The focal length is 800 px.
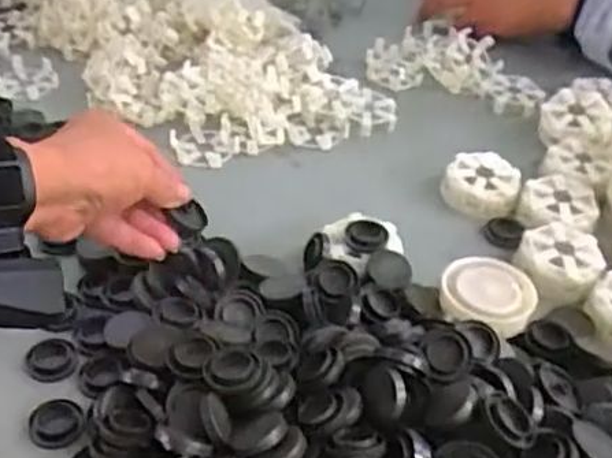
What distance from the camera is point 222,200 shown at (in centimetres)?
66.5

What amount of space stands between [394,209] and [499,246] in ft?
0.324

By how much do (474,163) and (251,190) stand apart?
19.0 cm

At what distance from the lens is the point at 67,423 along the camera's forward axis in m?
0.481

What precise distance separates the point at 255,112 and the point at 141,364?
1.033ft

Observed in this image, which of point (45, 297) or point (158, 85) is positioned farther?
point (158, 85)

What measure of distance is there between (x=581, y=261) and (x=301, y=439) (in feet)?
0.923

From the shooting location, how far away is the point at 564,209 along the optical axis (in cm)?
64.1

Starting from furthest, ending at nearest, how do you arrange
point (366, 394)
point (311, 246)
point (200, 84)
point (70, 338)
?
point (200, 84)
point (311, 246)
point (70, 338)
point (366, 394)

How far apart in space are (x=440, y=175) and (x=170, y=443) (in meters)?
0.364

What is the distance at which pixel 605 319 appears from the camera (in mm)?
564

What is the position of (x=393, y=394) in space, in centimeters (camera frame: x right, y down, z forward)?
(5.0, 9.4, 45.5)

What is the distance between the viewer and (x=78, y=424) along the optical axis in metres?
0.481

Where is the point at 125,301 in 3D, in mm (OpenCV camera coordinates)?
(-124, 50, 544)

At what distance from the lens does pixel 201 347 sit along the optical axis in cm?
47.9

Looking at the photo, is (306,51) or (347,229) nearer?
(347,229)

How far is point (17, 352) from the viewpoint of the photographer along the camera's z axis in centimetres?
51.6

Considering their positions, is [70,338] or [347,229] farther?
[347,229]

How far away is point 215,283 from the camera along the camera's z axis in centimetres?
55.6

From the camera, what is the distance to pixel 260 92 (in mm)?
711

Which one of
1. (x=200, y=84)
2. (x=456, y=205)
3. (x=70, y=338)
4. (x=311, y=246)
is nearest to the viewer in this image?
(x=70, y=338)

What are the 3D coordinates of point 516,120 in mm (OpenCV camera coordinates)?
(203, -104, 776)

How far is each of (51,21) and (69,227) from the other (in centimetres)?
48.0
